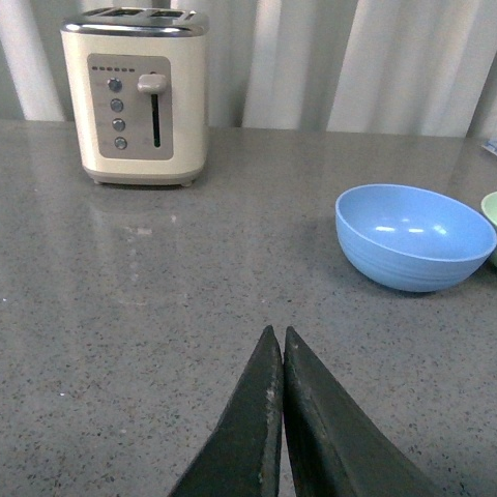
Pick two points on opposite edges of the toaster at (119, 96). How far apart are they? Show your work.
True size ≈ 14.6 cm
Opposite edges: (71, 96), (206, 96)
Apparent size = 206 − 71 = 135 px
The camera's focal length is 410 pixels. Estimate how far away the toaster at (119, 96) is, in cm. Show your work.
Distance from the camera = focal length × true size ÷ apparent size = 410 × 14.6 ÷ 135 = 44.3 cm
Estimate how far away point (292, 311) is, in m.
0.334
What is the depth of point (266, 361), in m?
0.084
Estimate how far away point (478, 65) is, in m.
0.696
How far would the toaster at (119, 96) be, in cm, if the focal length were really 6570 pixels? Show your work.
Distance from the camera = focal length × true size ÷ apparent size = 6570 × 14.6 ÷ 135 = 710.5 cm
